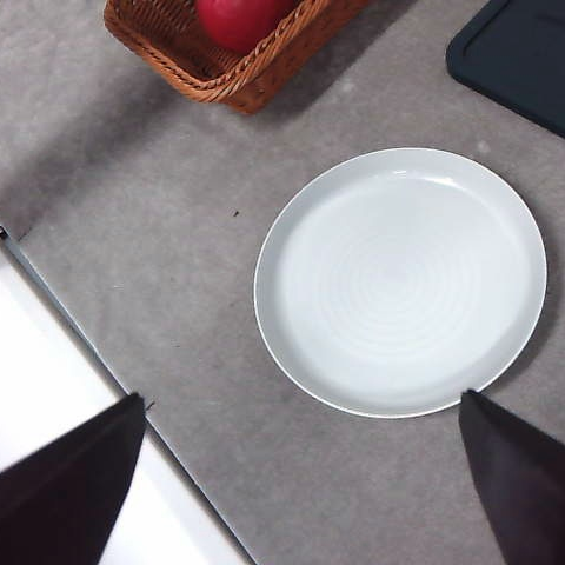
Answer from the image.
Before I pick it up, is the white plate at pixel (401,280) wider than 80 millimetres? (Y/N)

Y

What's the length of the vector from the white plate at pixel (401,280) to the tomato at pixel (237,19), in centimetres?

~24.6 centimetres

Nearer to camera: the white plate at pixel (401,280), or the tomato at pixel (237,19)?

the white plate

